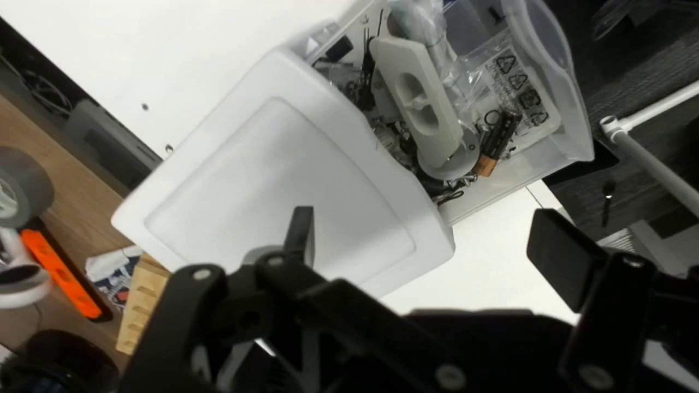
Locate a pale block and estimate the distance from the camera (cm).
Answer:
(401, 60), 25.1 cm

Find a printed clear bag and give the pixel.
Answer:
(503, 78)

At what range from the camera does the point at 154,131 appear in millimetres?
455

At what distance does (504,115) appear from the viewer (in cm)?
27.0

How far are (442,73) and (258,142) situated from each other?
129 mm

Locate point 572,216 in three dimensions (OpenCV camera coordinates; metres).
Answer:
(0.717, 0.060, 1.302)

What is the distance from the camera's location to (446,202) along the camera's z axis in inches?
12.15

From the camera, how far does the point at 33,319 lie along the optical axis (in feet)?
2.562

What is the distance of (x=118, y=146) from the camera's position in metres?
1.082

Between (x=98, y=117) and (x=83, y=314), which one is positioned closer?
(x=83, y=314)

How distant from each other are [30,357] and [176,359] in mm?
924

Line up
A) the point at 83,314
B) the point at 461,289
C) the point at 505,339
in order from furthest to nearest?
the point at 83,314 > the point at 461,289 > the point at 505,339

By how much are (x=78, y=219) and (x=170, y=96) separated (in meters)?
0.366

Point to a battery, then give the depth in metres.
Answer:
(498, 142), 0.275 metres

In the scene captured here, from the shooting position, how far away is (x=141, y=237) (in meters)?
0.308

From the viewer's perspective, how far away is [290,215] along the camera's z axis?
0.277 metres

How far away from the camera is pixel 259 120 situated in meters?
0.246

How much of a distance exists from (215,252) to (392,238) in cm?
13.5

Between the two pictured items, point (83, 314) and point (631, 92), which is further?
point (631, 92)

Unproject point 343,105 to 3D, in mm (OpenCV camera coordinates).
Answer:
(-4, -54, 233)

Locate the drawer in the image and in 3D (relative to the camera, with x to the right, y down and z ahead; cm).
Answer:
(524,173), at (11.8, -1.7, 27.2)
